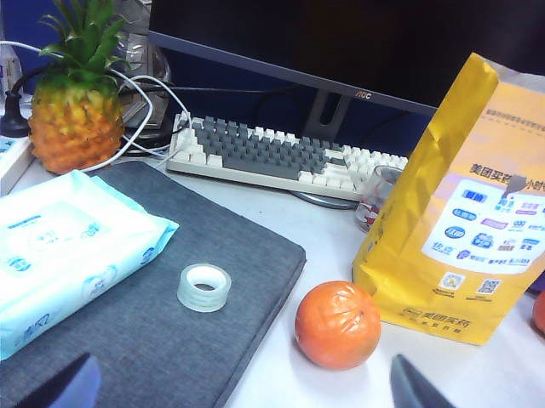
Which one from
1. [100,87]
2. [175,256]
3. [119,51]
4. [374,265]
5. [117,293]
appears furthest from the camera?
[119,51]

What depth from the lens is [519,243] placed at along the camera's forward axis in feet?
1.184

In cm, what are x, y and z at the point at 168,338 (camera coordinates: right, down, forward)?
(-9.0, 10.8, 31.3)

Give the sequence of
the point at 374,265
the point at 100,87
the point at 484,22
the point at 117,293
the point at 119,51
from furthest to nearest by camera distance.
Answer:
1. the point at 484,22
2. the point at 119,51
3. the point at 100,87
4. the point at 374,265
5. the point at 117,293

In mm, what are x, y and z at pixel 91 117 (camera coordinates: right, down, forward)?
(-218, -102, 450)

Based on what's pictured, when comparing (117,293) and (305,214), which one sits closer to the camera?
(117,293)

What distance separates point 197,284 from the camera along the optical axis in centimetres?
35.6

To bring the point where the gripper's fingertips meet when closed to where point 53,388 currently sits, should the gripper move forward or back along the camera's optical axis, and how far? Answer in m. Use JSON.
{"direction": "back", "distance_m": 0.018}

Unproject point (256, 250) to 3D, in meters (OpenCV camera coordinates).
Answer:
(-0.026, 0.052, 0.441)

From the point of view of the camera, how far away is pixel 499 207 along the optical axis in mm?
333

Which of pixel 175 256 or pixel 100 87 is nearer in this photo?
pixel 175 256

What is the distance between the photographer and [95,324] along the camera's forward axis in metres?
0.306

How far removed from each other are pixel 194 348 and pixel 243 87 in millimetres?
488

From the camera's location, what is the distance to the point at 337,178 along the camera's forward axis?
0.634 metres

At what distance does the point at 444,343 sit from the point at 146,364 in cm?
32.3

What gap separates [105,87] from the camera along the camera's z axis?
454 mm

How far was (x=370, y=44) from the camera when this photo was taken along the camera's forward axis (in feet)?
1.781

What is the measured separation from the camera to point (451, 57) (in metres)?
0.573

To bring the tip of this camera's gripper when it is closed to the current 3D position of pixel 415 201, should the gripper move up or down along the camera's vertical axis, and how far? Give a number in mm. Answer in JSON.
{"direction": "up", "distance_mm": 41}

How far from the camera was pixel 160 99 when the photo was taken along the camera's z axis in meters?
0.565

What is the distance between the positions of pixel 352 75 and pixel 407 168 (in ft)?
0.704

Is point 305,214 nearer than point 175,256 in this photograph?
No

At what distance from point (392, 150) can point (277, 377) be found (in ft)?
1.866

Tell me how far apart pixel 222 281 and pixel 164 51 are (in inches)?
15.62

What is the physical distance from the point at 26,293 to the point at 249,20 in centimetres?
40.5

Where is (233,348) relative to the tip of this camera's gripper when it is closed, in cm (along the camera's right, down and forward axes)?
(-2.9, 8.2, 23.0)

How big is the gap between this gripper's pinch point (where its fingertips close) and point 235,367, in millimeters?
237
